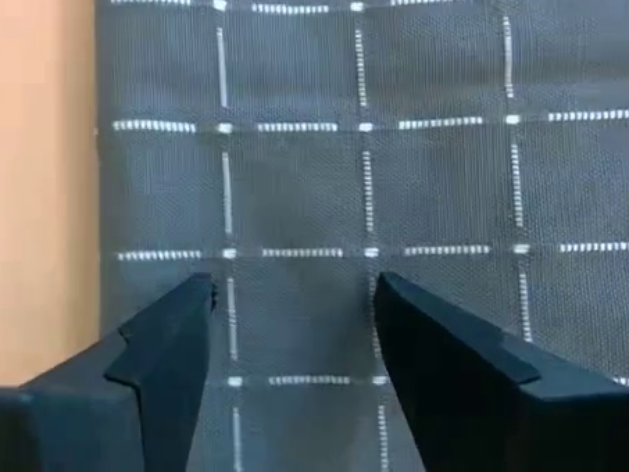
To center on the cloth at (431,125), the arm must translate right.
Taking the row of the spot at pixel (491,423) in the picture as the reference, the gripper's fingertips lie above it.
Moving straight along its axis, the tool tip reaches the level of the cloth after 1.8 cm.
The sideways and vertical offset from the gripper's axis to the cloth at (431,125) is 3.0 cm right and 3.9 cm up.
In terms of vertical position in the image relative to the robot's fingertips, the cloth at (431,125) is further up.
